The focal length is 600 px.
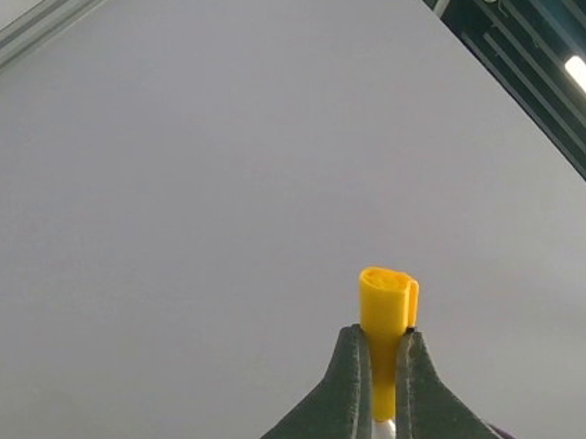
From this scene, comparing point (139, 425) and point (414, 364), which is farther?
point (139, 425)

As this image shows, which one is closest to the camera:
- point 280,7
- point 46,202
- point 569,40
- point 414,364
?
point 414,364

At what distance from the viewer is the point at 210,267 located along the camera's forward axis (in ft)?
2.848

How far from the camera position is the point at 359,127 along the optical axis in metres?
0.908

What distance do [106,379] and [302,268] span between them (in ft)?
0.986

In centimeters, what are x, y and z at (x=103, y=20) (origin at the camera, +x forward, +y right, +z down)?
(93.2, -26.2, -28.2)

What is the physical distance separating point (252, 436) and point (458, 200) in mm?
455

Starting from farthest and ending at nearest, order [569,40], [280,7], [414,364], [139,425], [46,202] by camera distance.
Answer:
[569,40], [280,7], [46,202], [139,425], [414,364]

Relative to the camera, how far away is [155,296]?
86.0cm

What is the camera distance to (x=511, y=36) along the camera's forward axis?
2960 mm

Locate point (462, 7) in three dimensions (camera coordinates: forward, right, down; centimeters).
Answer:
(320.2, 92.1, -114.6)

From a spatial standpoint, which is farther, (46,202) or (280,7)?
(280,7)

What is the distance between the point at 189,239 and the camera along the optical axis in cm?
87.5

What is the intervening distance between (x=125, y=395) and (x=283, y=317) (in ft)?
0.759

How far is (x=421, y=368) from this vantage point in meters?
0.107

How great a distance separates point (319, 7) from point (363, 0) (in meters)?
0.071

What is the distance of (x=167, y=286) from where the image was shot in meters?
0.862

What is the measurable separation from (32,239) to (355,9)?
57.1cm

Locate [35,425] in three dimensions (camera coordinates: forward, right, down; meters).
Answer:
(0.825, -0.330, 0.271)

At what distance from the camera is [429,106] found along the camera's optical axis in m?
0.916

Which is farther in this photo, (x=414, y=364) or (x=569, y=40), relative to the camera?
(x=569, y=40)

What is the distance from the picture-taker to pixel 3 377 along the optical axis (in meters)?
0.837

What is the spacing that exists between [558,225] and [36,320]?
76.0 cm
